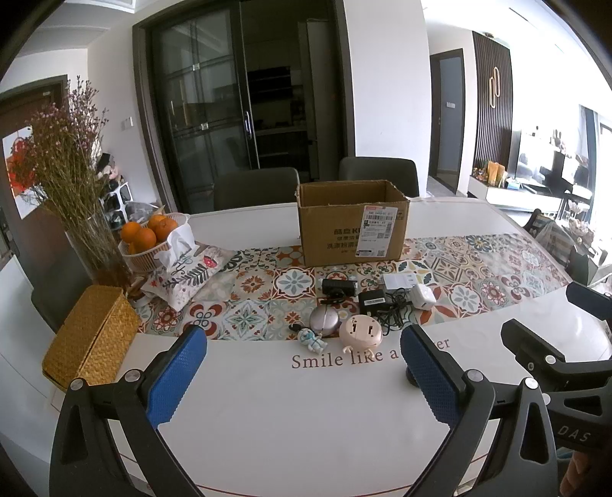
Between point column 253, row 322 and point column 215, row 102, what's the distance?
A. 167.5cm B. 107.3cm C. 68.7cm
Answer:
A
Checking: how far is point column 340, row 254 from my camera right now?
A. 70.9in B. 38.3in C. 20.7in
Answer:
C
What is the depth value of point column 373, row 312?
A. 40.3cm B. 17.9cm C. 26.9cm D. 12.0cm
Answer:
A
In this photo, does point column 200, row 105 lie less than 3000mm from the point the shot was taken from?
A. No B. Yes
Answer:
B
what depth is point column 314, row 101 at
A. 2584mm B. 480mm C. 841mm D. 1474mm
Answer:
D
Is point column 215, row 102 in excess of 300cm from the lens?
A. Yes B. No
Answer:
B
